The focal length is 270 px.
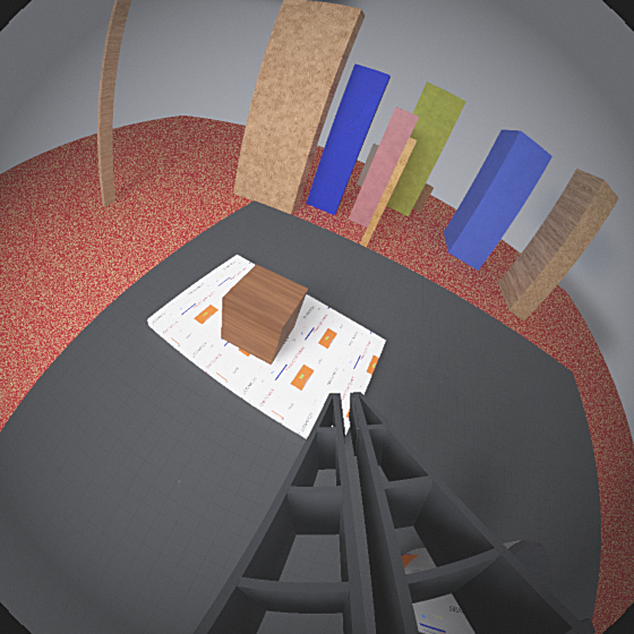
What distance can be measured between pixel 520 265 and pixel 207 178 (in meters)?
2.847

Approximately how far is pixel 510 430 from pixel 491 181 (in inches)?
88.64

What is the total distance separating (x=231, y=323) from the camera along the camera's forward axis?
212mm

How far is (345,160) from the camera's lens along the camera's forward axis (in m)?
1.633

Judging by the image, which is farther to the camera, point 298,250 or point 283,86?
point 283,86

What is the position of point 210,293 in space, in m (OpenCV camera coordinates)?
(-0.113, -0.024, 0.263)

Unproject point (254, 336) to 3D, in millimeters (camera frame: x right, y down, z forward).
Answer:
(-51, 16, 212)

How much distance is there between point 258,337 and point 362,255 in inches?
10.82

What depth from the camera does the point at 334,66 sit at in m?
1.008

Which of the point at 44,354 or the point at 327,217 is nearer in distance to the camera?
the point at 44,354

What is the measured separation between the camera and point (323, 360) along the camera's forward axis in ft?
0.822

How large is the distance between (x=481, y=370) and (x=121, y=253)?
148.1cm

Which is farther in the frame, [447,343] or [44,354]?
[44,354]

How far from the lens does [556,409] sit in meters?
0.322

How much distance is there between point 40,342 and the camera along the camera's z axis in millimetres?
627

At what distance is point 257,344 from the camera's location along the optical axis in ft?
0.713

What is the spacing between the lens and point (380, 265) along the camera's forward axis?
42.2 cm
